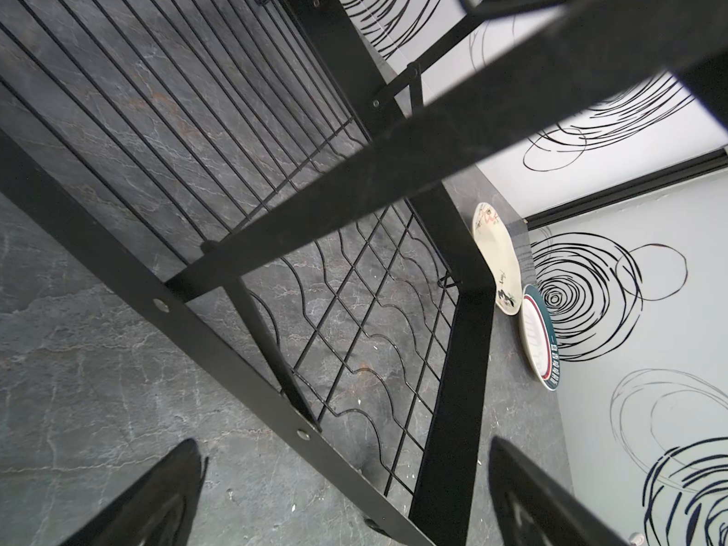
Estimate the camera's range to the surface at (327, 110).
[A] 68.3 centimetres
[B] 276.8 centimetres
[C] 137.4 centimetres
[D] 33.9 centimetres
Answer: D
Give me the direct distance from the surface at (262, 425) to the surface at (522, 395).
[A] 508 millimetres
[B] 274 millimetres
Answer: A
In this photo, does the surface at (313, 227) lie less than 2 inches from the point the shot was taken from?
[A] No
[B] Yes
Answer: A
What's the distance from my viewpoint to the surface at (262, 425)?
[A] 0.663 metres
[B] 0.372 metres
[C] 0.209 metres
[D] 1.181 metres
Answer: C
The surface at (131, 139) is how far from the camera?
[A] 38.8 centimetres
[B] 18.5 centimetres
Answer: B
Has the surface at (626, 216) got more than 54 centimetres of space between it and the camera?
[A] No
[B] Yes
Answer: B
